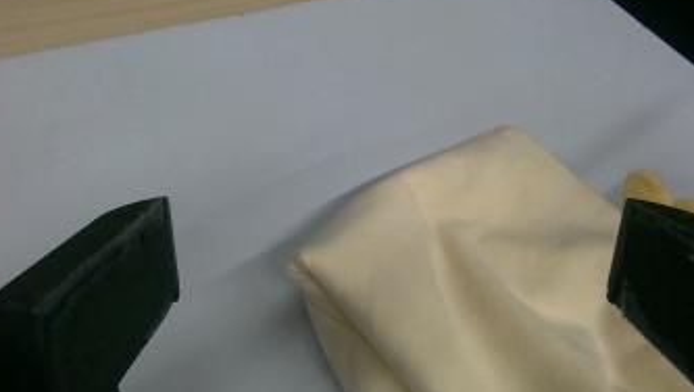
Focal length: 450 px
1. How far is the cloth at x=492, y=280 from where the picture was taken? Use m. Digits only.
0.193
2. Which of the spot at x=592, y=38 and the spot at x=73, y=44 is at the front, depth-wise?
spot at x=73, y=44
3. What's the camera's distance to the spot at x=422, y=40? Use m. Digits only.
0.344
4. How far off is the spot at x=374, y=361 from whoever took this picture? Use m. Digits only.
0.167
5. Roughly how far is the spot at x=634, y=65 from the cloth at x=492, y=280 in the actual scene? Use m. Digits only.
0.341
